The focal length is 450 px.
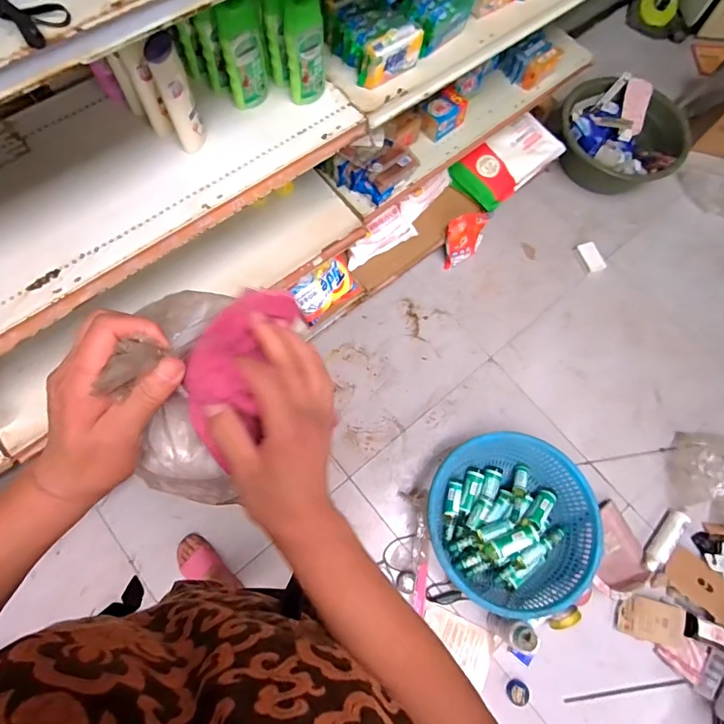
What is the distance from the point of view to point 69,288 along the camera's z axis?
25.99 inches

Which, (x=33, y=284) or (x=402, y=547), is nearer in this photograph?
(x=33, y=284)

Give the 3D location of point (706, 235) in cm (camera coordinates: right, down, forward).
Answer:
(118.8, -43.8, 154.7)

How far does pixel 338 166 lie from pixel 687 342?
1229mm

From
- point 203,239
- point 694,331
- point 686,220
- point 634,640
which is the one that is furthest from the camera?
point 686,220

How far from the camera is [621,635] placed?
46.56 inches

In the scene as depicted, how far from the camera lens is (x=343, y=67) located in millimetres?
830

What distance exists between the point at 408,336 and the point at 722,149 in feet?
4.239

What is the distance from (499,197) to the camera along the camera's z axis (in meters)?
1.427

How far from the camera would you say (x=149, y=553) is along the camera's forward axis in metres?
1.174

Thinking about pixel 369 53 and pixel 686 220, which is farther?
pixel 686 220

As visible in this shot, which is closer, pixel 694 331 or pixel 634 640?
pixel 634 640

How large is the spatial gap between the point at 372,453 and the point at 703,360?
42.83 inches

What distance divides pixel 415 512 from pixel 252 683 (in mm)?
1056

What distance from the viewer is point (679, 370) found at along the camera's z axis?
55.83 inches

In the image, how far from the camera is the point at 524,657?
115.9 cm

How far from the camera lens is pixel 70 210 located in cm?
72.3

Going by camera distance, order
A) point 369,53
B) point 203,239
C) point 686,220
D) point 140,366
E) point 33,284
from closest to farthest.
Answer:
point 140,366 < point 33,284 < point 369,53 < point 203,239 < point 686,220

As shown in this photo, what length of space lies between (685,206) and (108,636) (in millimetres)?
1991

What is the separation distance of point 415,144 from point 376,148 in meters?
0.151

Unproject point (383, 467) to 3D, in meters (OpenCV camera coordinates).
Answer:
(0.064, 0.311, 1.320)

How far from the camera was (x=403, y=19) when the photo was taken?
79.1 cm

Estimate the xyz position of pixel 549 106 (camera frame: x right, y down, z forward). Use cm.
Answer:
(67.6, -92.0, 161.5)
